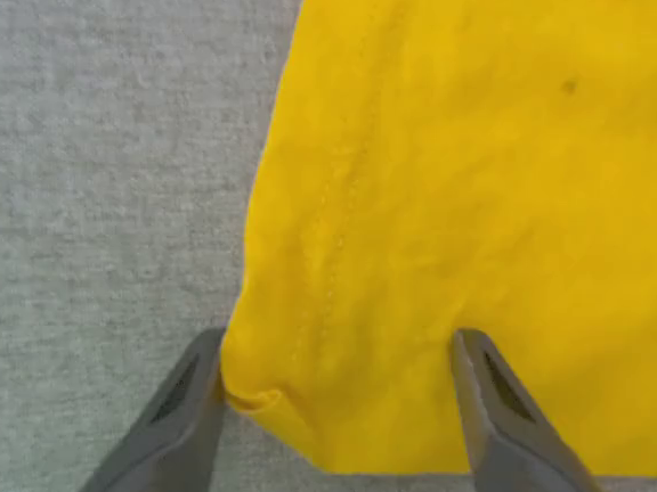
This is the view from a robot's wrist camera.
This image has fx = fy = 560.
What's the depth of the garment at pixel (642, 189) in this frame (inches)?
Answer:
4.6in
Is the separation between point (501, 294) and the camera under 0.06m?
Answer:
No
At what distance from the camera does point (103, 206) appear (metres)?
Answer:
0.103m
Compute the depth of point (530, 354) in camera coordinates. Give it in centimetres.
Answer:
11.1cm
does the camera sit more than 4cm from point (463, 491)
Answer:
Yes
